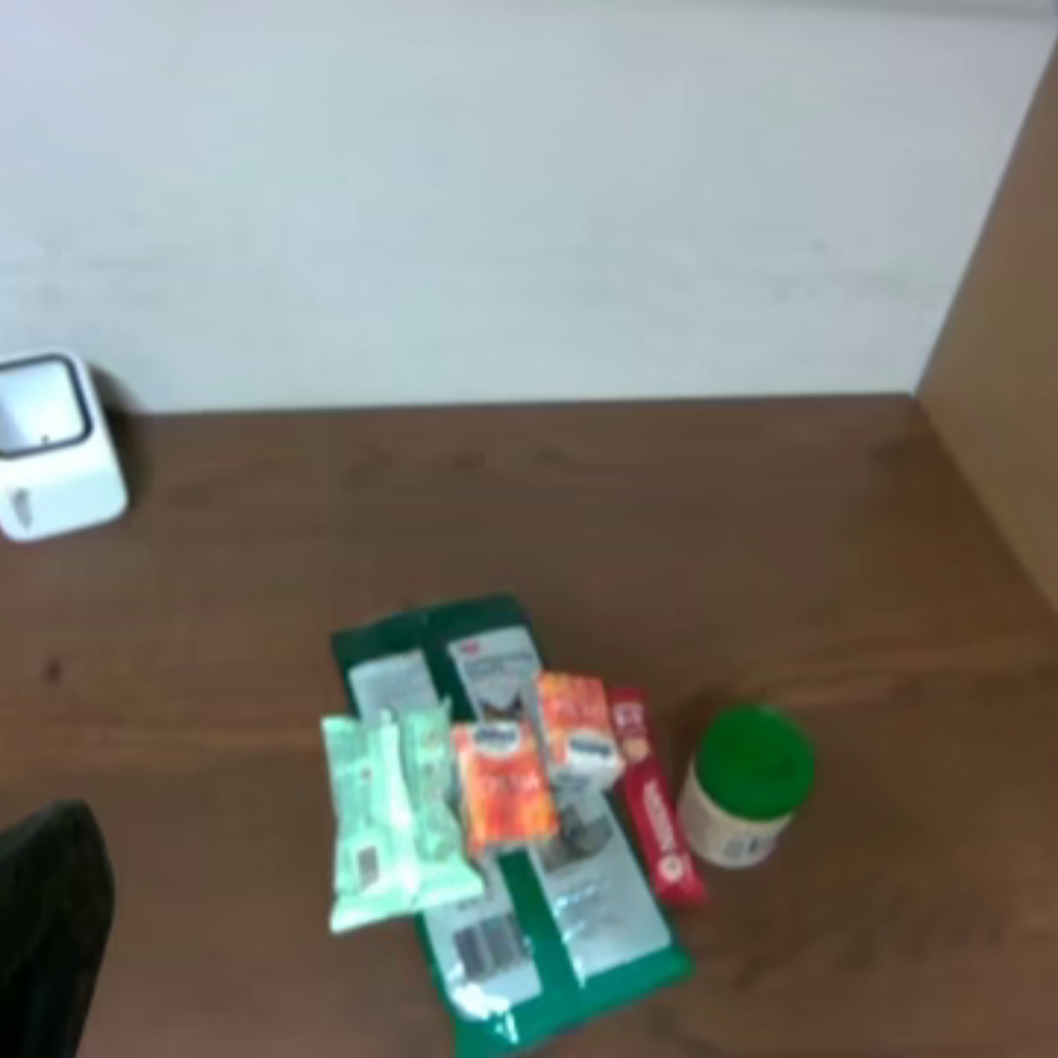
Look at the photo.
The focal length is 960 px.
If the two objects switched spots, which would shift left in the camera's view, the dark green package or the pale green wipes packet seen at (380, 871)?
the dark green package

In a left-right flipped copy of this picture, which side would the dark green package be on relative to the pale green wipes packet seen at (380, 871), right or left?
left

